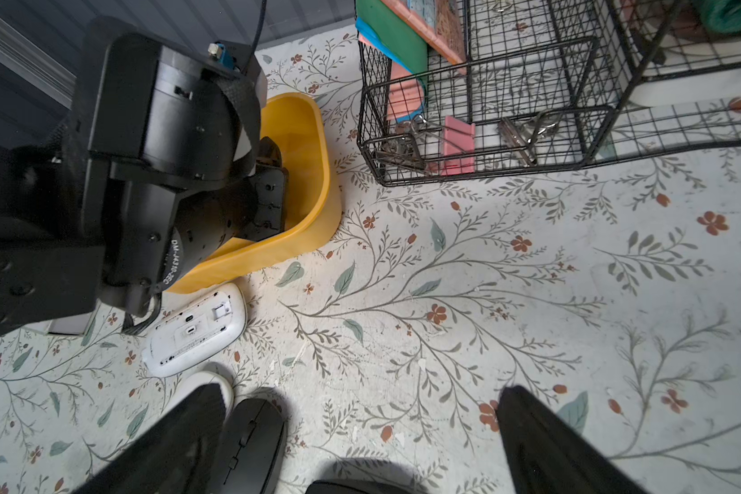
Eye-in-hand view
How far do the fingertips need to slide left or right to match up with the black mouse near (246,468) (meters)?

0.091 m to the left, roughly.

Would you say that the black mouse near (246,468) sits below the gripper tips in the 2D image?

Yes.

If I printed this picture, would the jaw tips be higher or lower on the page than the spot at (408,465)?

The jaw tips are higher in the picture.

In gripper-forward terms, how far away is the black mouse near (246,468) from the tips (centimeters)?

About 6.7 cm.

